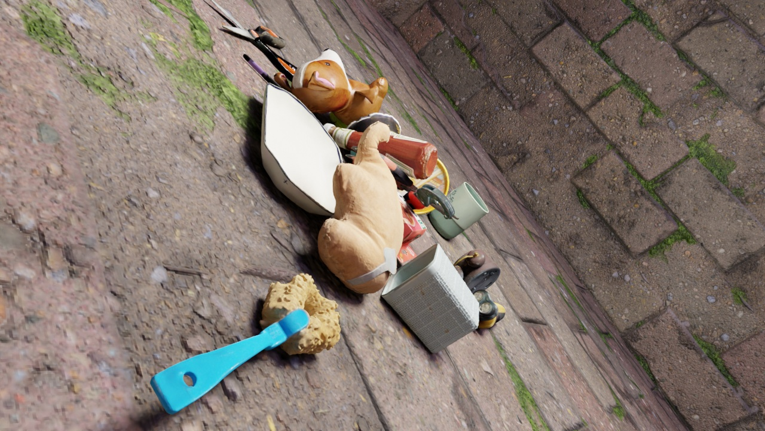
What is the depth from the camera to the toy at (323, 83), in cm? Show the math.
Opposite edges: (274, 76), (388, 89)
Physical size parallel to the image plane ≈ 20.4 cm
Size in pixels = √((388 - 274)² + (89 - 76)²) = 115 px
Focal length ≈ 550 px
Depth = focal length · physical size / size in pixels = 550 · 20.4 / 115 = 97.6 cm
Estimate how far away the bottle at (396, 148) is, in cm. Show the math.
Opposite edges: (326, 123), (434, 168)
Physical size parallel to the image plane ≈ 19.3 cm
Size in pixels = √((434 - 326)² + (168 - 123)²) = 117 px
Depth = focal length · physical size / size in pixels = 550 · 19.3 / 117 = 90.7 cm
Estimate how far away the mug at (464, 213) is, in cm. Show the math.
Opposite edges: (434, 229), (479, 195)
Physical size parallel to the image plane ≈ 12.2 cm
Size in pixels = √((479 - 434)² + (229 - 195)²) = 56 px
Depth = focal length · physical size / size in pixels = 550 · 12.2 / 56 = 119.8 cm
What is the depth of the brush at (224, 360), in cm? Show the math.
Opposite edges: (151, 380), (336, 302)
Physical size parallel to the image plane ≈ 16.1 cm
Size in pixels = √((336 - 151)² + (380 - 302)²) = 201 px
Depth = focal length · physical size / size in pixels = 550 · 16.1 / 201 = 44.1 cm
